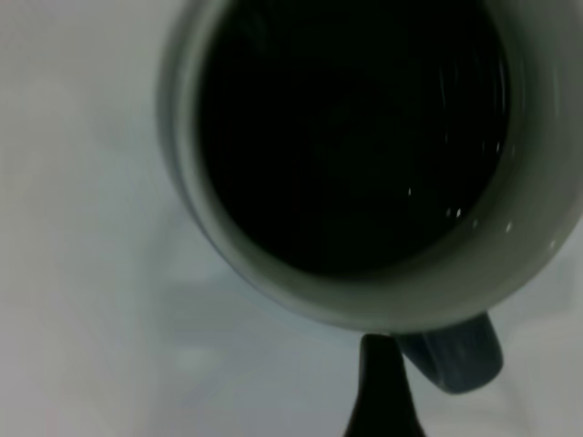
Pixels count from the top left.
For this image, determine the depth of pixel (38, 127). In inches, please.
approx. 7.5 inches
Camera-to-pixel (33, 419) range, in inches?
approx. 8.4 inches
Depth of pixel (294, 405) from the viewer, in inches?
approx. 9.2 inches
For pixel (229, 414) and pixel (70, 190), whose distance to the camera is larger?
pixel (229, 414)
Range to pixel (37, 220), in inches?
approx. 7.8 inches
